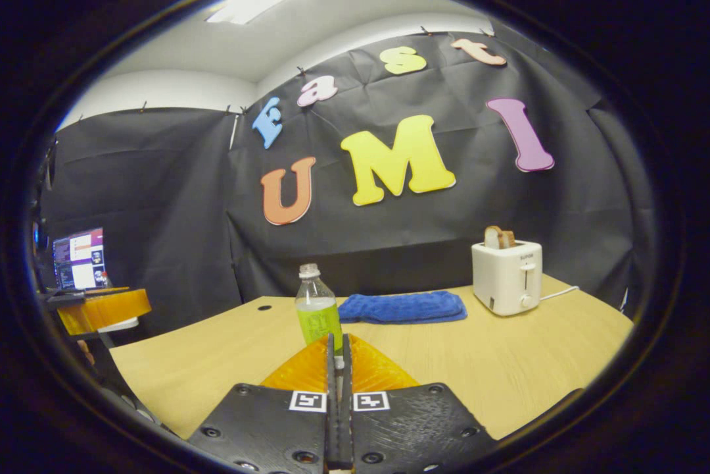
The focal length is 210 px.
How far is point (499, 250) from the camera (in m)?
0.362
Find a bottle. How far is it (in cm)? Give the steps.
Pixel: (315, 309)
Edges: (297, 314), (337, 306)
Apparent span = sqrt((337 - 297)**2 + (314 - 306)**2) = 41 px
Physical span ~ 5.8 cm
Distance = focal length * physical span / apparent span = 210 * 5.8 / 41 = 29.7 cm
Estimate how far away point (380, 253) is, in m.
0.687
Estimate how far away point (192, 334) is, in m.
0.462
